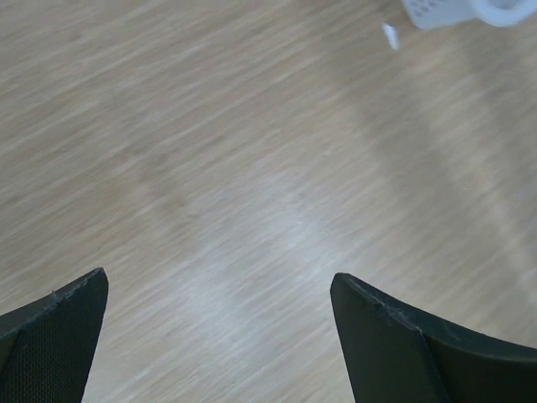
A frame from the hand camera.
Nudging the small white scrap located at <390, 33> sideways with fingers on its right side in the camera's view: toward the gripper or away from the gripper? toward the gripper
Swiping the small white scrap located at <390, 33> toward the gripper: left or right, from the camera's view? left
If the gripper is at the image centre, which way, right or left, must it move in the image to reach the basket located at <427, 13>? right
